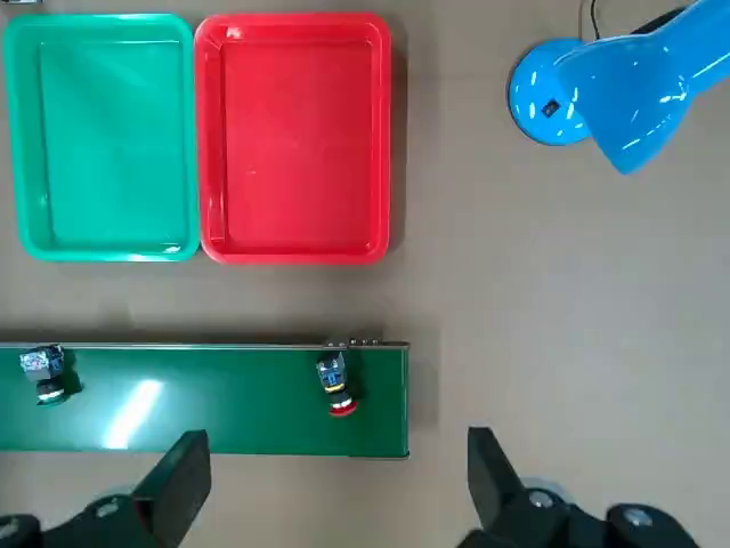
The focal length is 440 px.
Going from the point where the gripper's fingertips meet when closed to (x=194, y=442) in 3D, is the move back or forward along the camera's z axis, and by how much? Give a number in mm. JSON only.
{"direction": "back", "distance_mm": 24}

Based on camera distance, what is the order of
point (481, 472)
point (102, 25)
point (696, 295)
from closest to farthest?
point (481, 472) → point (102, 25) → point (696, 295)

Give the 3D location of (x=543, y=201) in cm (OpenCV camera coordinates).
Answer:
(25.0, -10.5, 62.1)

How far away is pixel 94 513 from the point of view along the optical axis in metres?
0.095

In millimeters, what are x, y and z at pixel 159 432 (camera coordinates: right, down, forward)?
(-289, 217, 611)

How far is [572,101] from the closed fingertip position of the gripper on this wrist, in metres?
0.294

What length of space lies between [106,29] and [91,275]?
0.345 metres

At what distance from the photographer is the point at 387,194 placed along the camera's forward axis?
601 mm

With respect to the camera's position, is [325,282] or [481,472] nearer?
[481,472]

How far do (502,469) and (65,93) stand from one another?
29.99 inches

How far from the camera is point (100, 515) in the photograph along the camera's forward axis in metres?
0.094

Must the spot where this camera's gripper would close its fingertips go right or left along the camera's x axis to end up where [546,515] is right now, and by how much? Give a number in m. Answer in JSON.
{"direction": "right", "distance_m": 0.046}

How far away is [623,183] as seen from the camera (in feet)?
2.015

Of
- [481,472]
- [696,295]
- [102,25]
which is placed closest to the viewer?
[481,472]

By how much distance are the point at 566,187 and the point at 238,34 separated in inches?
19.63

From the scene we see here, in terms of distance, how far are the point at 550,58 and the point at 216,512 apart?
2.706 feet

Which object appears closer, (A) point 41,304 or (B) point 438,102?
(B) point 438,102

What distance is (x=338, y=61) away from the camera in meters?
0.607

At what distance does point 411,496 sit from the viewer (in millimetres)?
678

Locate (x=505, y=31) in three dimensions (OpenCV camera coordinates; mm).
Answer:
(190, -333, 597)

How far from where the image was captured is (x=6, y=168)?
64.5 cm

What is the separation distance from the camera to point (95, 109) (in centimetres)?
62.8

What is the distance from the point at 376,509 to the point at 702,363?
0.530 metres

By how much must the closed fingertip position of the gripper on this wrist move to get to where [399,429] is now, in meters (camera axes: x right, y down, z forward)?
(0.053, 0.153, 0.440)

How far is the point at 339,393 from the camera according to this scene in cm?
57.8

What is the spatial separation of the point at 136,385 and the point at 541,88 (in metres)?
0.678

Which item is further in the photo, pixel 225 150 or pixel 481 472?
pixel 225 150
